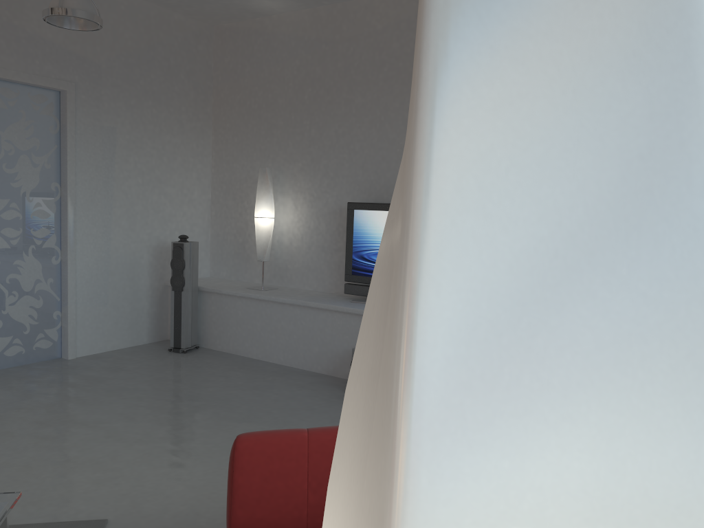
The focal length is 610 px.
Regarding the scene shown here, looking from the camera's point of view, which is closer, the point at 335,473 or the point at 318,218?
the point at 335,473

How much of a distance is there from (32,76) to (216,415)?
3.32 metres

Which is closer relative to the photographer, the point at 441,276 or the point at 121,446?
the point at 441,276

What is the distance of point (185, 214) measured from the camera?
6761 mm

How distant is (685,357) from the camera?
0.29 meters

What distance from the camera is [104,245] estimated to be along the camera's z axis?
595 centimetres

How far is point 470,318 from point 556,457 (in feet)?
0.25

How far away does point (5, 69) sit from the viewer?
502 cm

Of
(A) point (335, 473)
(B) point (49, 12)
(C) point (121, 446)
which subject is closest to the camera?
(A) point (335, 473)

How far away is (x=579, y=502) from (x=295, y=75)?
6.38m

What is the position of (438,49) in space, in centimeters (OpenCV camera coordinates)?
(4, -11, 30)

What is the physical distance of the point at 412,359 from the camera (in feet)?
0.93

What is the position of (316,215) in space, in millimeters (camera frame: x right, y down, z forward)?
(-362, -496, 6240)

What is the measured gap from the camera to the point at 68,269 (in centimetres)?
563

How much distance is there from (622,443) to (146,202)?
648 centimetres

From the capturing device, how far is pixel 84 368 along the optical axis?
5.45 meters

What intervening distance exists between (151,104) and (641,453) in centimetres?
661

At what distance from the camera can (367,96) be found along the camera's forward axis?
5.83 metres

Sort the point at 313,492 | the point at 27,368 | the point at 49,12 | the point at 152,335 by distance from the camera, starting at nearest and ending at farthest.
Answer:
1. the point at 313,492
2. the point at 49,12
3. the point at 27,368
4. the point at 152,335

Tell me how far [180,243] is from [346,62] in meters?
2.41

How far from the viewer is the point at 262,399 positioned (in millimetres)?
4769

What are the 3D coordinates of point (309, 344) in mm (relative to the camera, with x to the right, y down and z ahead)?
(-390, 744, 5618)

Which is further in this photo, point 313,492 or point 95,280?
point 95,280
